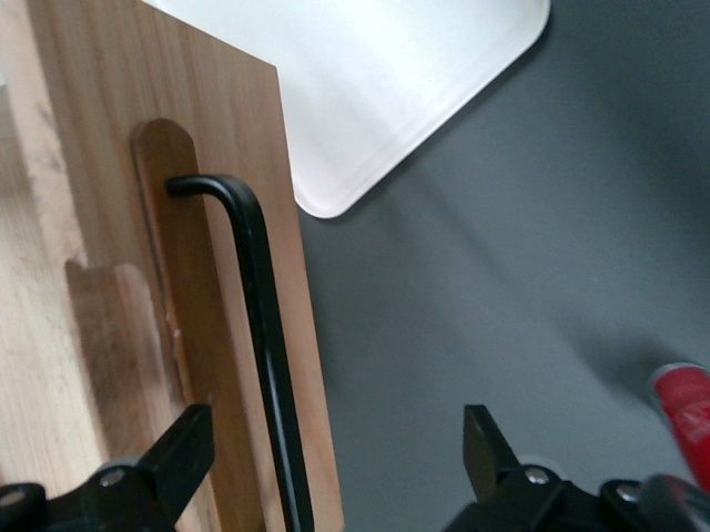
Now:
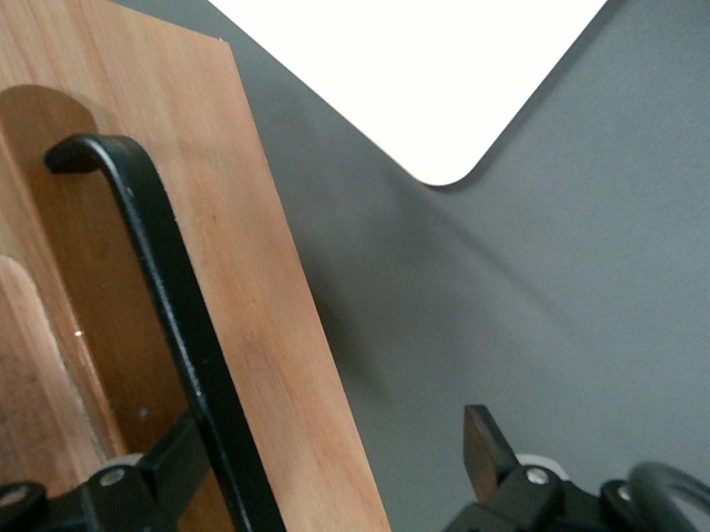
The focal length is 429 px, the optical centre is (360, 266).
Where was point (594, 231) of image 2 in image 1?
[422, 277]
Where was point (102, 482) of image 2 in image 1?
on the gripper
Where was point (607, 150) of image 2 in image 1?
[439, 220]
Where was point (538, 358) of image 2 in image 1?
[370, 366]
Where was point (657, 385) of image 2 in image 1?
[447, 397]
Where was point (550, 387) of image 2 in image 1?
[376, 389]
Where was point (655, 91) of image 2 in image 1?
[476, 186]
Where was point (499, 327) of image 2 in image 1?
[346, 337]
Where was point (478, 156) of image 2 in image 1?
[349, 202]
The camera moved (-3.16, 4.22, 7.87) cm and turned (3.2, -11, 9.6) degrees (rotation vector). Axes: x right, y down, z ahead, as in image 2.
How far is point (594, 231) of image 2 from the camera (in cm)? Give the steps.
Same point in image 1: (422, 277)
Lens distortion: small
Without the rotation = (422, 277) rotated by (-3.2, 11, -9.6) degrees = (513, 284)
Disparity in x = 513 - 594 = -81 px
Pixels from centre = 513 - 360 = 153 px
Depth = (focal length * move right - pixels from centre * move ahead) / disparity = (429 * (-3.16) - 153 * 7.87) / (-81) = (-1355.64 - 1204.11) / (-81) = -2559.75 / (-81) = 31.6 cm
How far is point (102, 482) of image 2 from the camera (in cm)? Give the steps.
Same point in image 1: it moves with the camera, so can't triangulate
Depth: about 9.5 cm
